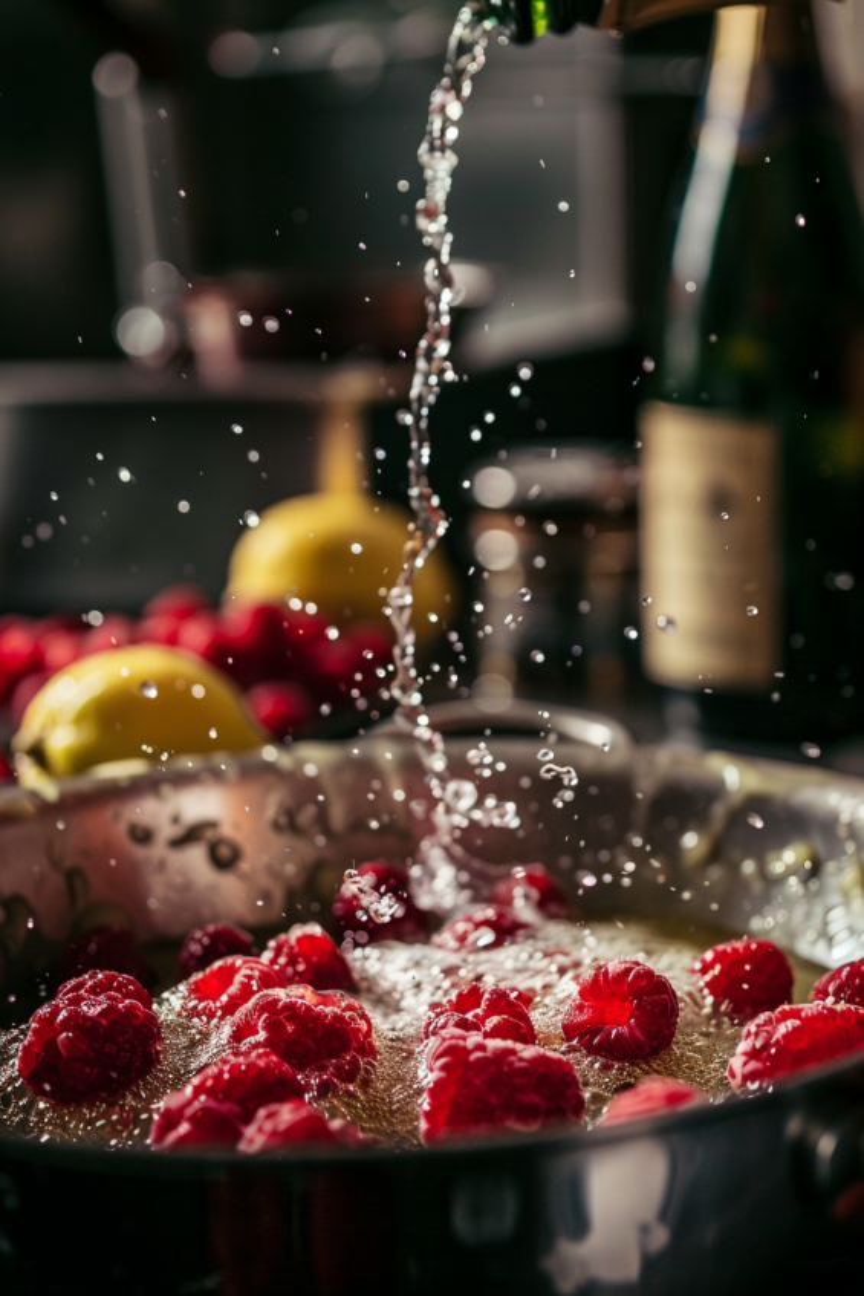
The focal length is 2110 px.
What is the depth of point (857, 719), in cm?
71.7
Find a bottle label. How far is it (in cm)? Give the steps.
Position in the image: (708, 550)
Endpoints: (702, 412), (714, 687)
Span in the image = √((714 − 702)² + (687 − 412)²) = 275 px
Real span ≈ 9.2 cm
Distance from the camera = focal length × real span ÷ span in the image = 2110 × 9.2 ÷ 275 = 70.6 cm
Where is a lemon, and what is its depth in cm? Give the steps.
Position in the image: (129, 712)
Endpoints: (19, 730), (242, 696)
Span in the image = √((242 − 19)² + (730 − 696)²) = 226 px
Real span ≈ 6.5 cm
Distance from the camera = focal length × real span ÷ span in the image = 2110 × 6.5 ÷ 226 = 60.7 cm
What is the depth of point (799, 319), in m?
0.770
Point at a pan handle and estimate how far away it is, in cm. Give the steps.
Position in the image: (525, 722)
Endpoints: (378, 726), (629, 732)
Span in the image = √((629 − 378)² + (732 − 726)²) = 251 px
Real span ≈ 7.1 cm
Distance from the camera = focal length × real span ÷ span in the image = 2110 × 7.1 ÷ 251 = 59.7 cm
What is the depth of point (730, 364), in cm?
76.4
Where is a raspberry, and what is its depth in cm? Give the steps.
Position in the image: (494, 1087)
Endpoints: (427, 1088), (578, 1087)
Span in the image = √((578 − 427)² + (1088 − 1087)²) = 151 px
Real span ≈ 3.0 cm
Distance from the camera = focal length × real span ÷ span in the image = 2110 × 3.0 ÷ 151 = 41.9 cm
